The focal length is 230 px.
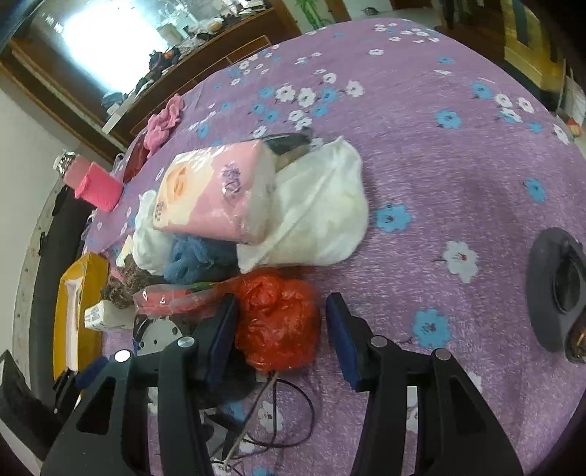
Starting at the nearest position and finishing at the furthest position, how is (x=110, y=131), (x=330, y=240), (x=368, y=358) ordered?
(x=368, y=358) < (x=330, y=240) < (x=110, y=131)

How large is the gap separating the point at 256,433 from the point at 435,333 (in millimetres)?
123

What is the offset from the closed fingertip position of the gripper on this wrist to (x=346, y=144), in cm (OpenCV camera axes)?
(4.1, -9.9, 0.4)

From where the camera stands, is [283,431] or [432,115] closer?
[283,431]

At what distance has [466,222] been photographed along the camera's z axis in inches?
4.04

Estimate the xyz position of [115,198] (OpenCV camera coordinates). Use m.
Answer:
(-0.358, -0.092, 0.389)

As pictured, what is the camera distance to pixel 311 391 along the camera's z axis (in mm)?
106

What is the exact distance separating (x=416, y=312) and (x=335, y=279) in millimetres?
52

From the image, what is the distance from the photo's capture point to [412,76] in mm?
169

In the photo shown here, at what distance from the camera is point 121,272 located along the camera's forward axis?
167 millimetres

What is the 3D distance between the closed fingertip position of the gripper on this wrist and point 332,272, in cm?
3.4

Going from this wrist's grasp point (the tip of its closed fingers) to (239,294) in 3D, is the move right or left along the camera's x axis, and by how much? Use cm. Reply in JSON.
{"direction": "left", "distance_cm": 2.3}

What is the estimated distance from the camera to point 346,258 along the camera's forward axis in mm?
126

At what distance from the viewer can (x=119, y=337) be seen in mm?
208

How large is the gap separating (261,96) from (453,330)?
1.096 ft

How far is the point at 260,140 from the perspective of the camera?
4.43 inches

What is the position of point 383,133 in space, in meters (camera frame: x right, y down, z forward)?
(0.083, -0.087, 0.156)

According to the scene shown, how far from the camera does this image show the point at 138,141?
434 mm

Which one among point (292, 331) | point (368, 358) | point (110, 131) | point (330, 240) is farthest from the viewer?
point (110, 131)

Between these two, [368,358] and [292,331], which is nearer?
[368,358]

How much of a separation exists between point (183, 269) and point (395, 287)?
133mm

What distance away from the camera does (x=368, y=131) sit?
0.164 m

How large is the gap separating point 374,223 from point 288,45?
0.455 metres

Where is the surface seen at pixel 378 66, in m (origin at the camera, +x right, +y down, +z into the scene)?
(0.122, -0.218, 0.200)

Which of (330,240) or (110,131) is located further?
(110,131)

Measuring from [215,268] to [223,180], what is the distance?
6.6 centimetres

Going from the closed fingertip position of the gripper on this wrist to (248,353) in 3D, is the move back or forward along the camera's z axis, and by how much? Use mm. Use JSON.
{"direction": "back", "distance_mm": 31}
